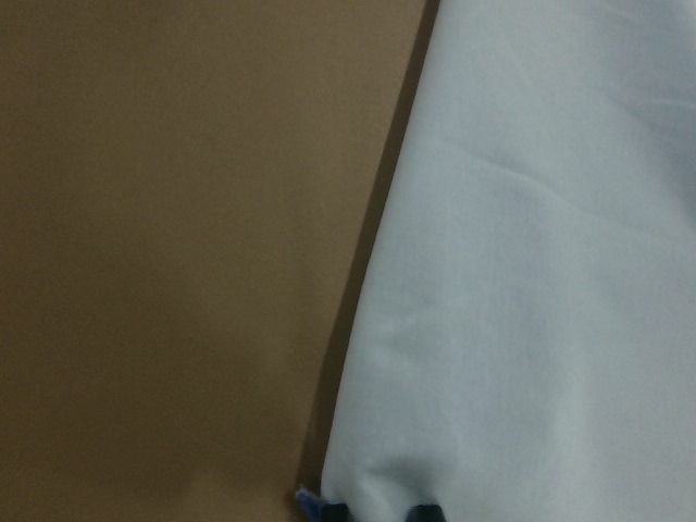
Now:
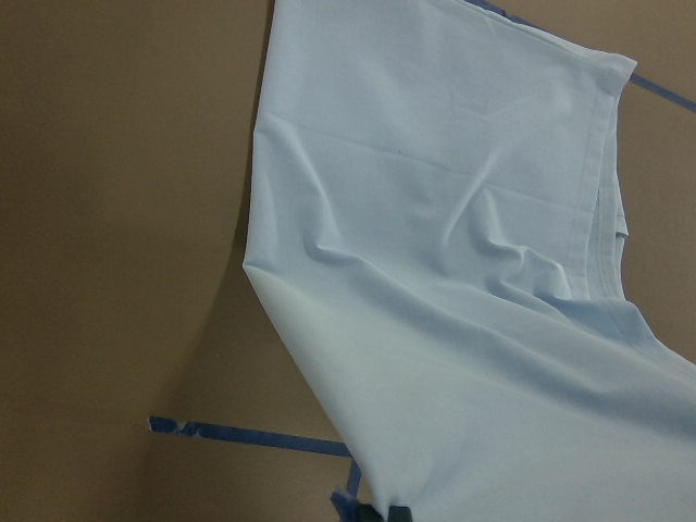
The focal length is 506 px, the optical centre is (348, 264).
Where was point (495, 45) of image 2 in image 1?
out of view
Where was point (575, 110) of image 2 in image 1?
out of view
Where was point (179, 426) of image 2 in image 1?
out of view
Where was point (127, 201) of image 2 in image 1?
out of view
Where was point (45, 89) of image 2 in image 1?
out of view
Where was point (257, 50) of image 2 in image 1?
out of view
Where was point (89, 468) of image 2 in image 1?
out of view
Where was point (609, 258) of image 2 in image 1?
out of view
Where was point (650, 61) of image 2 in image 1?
out of view
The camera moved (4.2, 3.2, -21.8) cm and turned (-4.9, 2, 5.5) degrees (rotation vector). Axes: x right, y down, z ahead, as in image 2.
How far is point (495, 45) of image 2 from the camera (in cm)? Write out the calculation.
Match in image 1: out of view, so can't triangulate
Depth ≈ 45.3 cm
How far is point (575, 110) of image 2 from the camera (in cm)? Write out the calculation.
Match in image 1: out of view, so can't triangulate
Depth ≈ 48.0 cm
